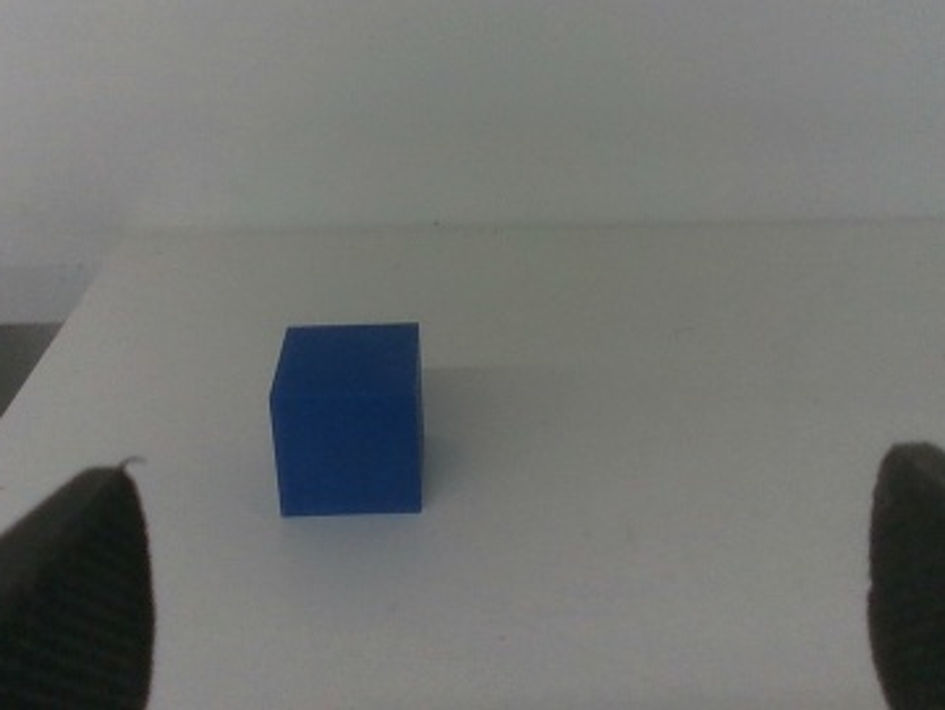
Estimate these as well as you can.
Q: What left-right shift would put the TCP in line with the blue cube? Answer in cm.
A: left by 4.7 centimeters
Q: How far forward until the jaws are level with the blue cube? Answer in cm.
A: 26.9 centimeters
